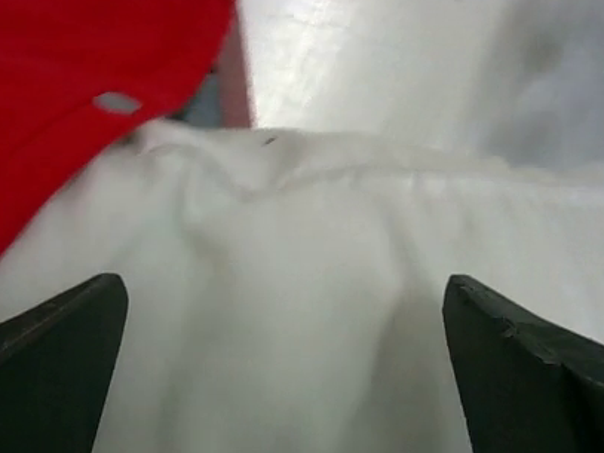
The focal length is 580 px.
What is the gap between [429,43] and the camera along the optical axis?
357mm

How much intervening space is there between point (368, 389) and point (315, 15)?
0.249 m

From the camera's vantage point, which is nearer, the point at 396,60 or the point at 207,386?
the point at 207,386

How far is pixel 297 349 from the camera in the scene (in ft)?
0.544

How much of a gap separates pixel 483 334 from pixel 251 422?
7.1 centimetres

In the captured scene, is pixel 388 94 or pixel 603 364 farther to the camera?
pixel 388 94

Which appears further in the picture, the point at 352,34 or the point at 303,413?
the point at 352,34

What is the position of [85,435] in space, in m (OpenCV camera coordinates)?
(-0.047, 0.045, 0.125)

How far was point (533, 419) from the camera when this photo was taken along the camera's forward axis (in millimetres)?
93

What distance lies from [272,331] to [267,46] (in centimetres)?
22.0

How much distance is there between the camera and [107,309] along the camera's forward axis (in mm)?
140

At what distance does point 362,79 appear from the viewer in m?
0.350

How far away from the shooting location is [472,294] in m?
0.126

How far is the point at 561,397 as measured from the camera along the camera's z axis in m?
0.082

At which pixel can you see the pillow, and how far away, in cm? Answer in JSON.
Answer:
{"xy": [300, 305], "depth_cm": 17.2}

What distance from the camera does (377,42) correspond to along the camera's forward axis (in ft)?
1.153

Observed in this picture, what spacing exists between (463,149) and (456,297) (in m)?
0.242

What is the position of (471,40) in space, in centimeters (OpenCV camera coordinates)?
(10.6, -11.7, 36.2)
